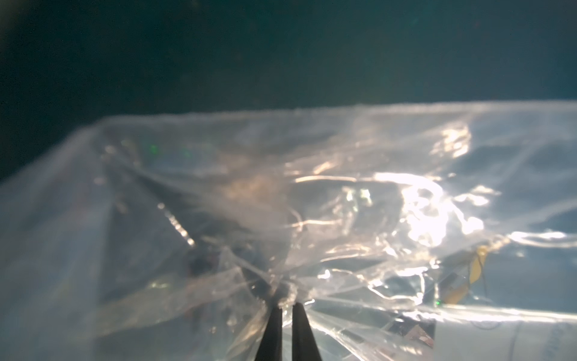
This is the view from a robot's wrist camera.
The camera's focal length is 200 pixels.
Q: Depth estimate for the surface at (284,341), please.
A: 3.8 inches.
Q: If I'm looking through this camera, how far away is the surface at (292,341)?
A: 2.8 inches.
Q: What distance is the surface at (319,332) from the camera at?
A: 4.7 inches.
